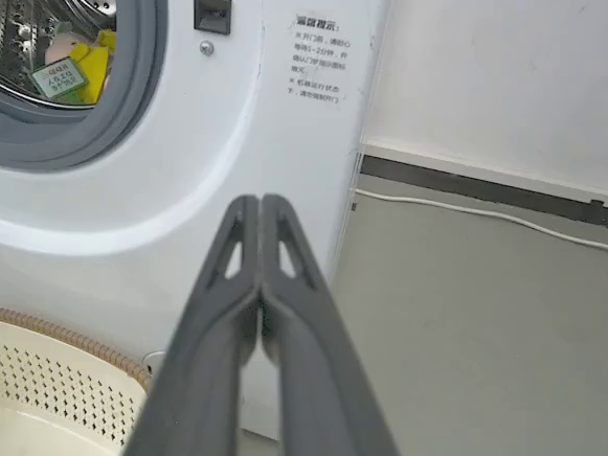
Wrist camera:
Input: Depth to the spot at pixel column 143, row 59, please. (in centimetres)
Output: 33.3 cm
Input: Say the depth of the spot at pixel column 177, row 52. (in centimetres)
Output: 32.9 cm
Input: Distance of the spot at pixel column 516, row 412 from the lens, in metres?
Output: 0.654 m
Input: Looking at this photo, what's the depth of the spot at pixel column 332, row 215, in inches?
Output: 14.0 in
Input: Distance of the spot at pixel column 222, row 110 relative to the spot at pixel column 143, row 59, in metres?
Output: 0.062 m
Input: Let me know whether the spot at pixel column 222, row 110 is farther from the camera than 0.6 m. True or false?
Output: false
